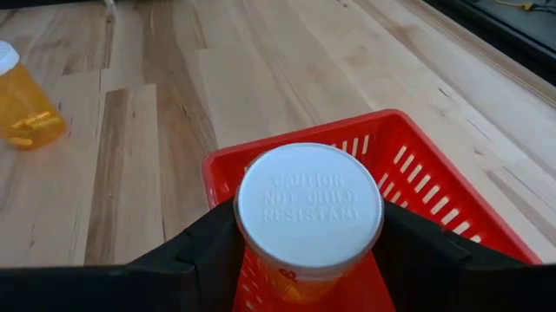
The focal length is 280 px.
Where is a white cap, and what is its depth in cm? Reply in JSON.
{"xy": [309, 207], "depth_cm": 8.8}
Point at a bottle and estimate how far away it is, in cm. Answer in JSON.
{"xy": [31, 121], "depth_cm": 20.3}
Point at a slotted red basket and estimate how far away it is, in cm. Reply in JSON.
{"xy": [421, 182], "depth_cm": 14.5}
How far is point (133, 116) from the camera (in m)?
0.24
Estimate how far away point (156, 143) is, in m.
0.22
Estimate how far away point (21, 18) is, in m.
0.35
